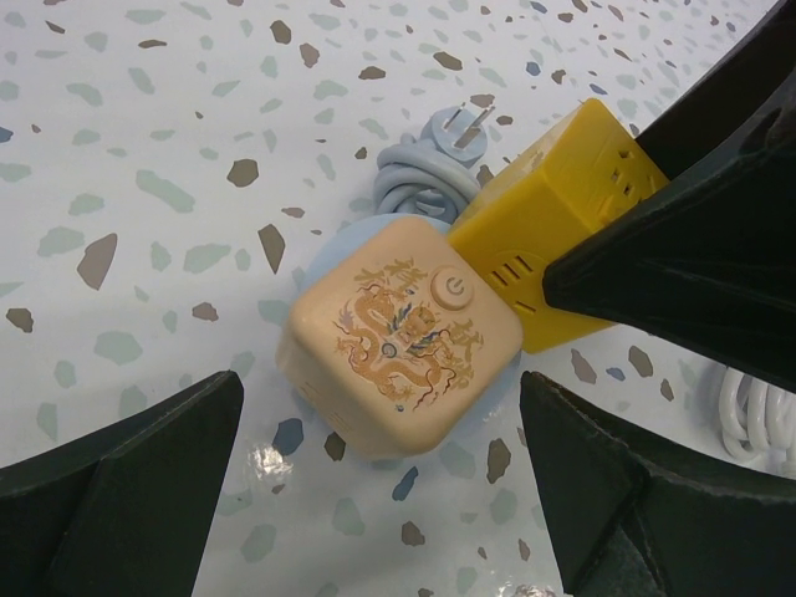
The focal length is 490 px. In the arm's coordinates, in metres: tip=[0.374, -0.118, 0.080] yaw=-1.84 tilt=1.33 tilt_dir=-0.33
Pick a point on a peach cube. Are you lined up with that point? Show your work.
Peach cube: pixel (398, 337)
Spot straight below the gripper: (379, 382)
Offset right in the image: about 0.000 m
Offset up in the image: about 0.006 m
Image right, in the arm's axes = (cos(yaw), sin(yaw)) = (cos(-1.84), sin(-1.84)) = (-0.266, -0.964)
Image up, in the arm's axes = (-sin(yaw), cos(yaw)) = (0.964, -0.266)
Move = offset right * image right + offset up * image up = 0.000 * (-0.266, -0.964) + 0.006 * (0.964, -0.266) = (0.006, -0.002) m
New position = tip + move = (0.374, -0.118) + (0.006, -0.002) = (0.380, -0.120) m
Distance to move = sqrt(0.006^2 + (-0.002)^2) = 0.006 m
Lined up (within 0.02 m)? 0.006 < 0.02, so yes
